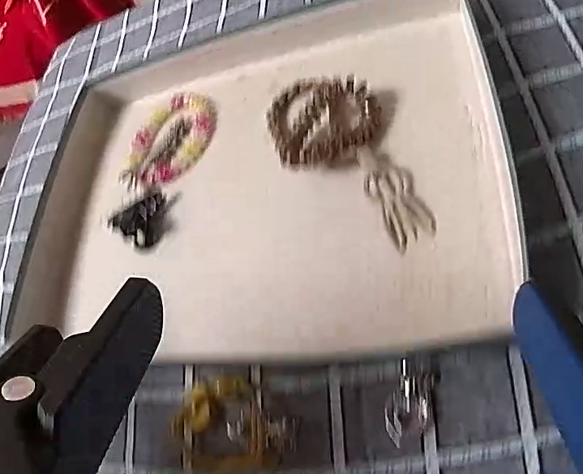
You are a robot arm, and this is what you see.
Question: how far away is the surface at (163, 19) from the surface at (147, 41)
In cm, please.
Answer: The distance is about 2.7 cm.

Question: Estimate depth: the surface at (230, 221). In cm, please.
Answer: Its depth is about 27.4 cm.

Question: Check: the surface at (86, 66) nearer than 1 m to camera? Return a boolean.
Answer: True

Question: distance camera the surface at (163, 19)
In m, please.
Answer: About 0.424 m from the camera.

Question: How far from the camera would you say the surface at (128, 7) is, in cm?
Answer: It's 84.2 cm away.

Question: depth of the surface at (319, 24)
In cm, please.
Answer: Somewhere near 29.3 cm.

